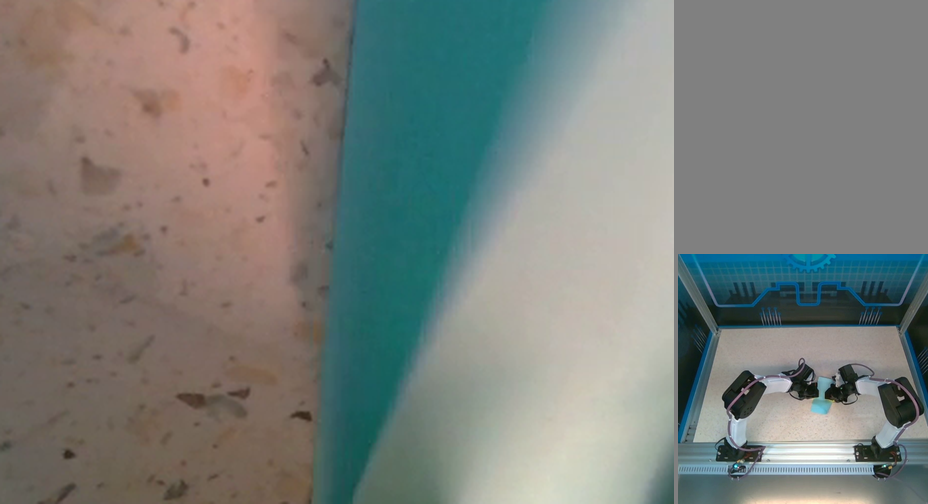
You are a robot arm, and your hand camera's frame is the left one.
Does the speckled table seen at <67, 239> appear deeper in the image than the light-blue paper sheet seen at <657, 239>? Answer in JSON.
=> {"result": false}
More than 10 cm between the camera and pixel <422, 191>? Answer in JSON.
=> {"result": false}
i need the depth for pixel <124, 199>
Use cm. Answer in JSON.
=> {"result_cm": 6.4}
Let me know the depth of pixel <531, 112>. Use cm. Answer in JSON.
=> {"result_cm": 7.9}
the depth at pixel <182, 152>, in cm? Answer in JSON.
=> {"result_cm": 6.5}
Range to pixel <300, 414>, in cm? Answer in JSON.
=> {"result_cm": 7.6}
